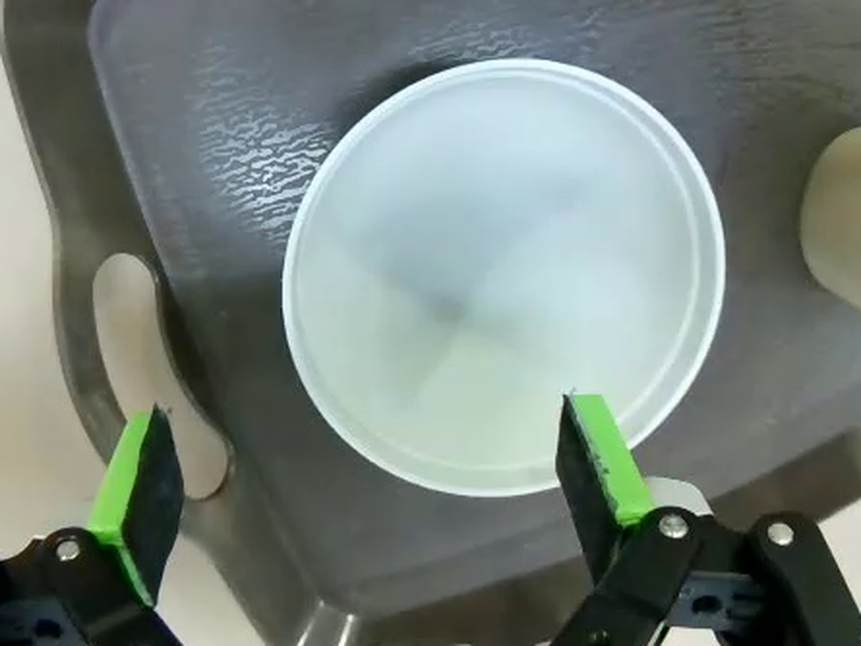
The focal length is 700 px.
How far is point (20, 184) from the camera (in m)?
0.21
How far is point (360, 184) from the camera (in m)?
0.20
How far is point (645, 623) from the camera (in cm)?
7.9
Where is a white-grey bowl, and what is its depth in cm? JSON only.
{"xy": [505, 269], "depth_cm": 21.3}
